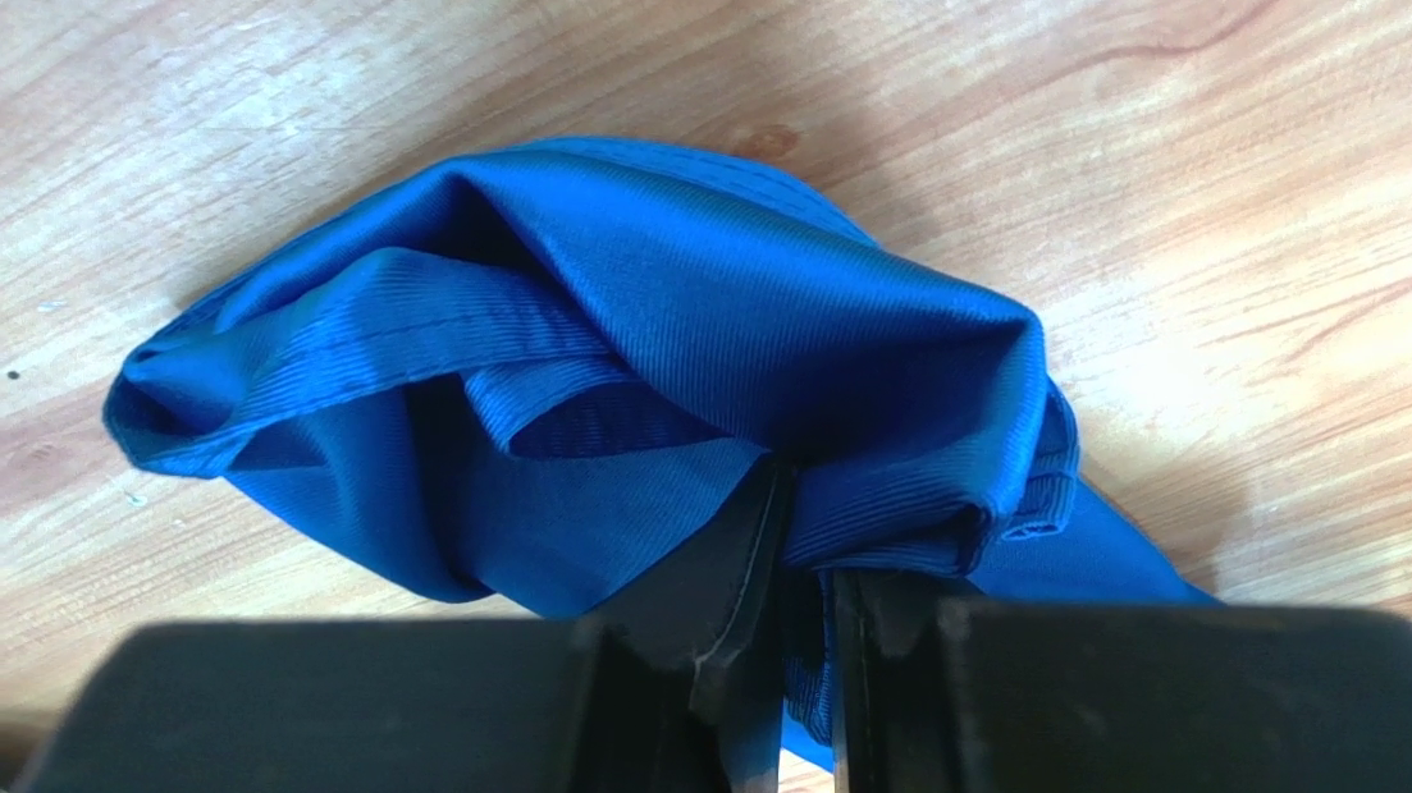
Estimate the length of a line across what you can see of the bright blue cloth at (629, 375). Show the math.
True size ≈ 12.6 cm
Endpoints: (113, 387), (1045, 366)
Size in pixels = √((1045 - 113)² + (387 - 366)²) = 932 px
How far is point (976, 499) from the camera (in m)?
0.093
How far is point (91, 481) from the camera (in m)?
0.146
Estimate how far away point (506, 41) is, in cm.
10.2
